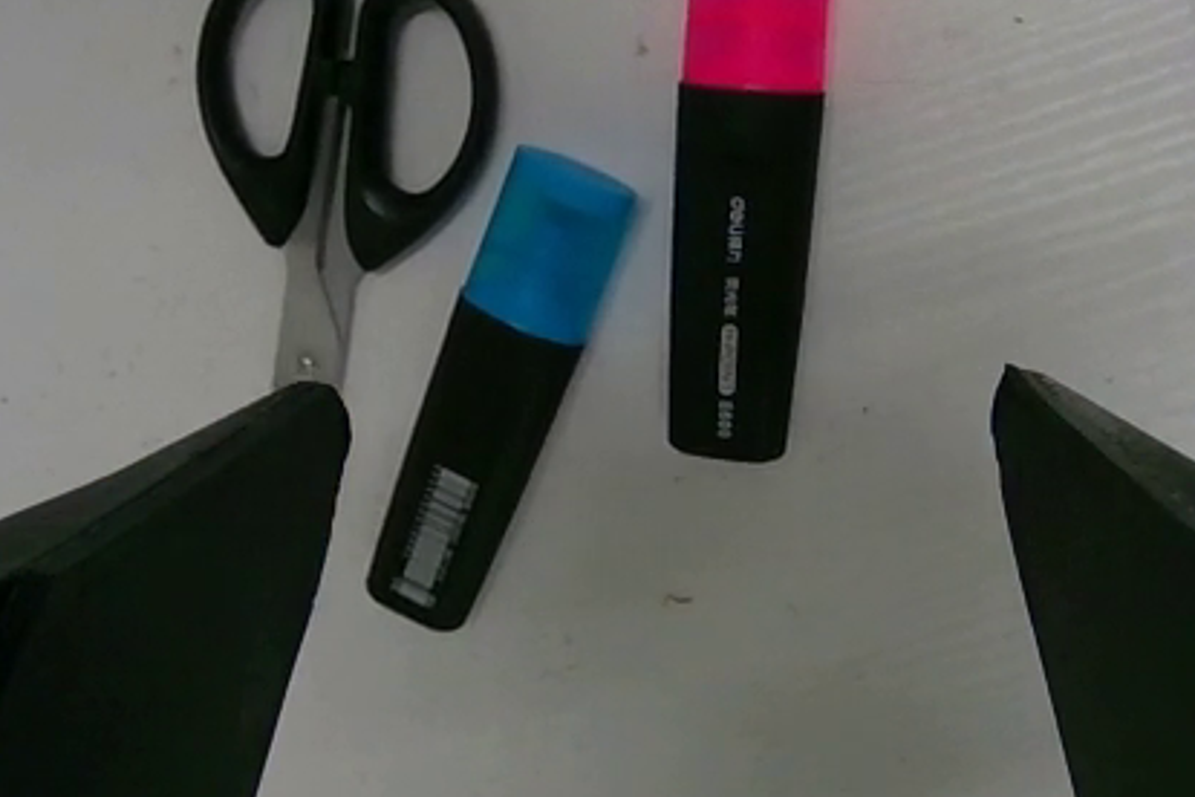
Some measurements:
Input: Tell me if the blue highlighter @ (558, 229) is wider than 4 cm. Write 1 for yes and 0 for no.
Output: 0
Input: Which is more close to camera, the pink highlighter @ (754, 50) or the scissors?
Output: the pink highlighter
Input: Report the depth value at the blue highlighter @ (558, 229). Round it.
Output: 22 cm
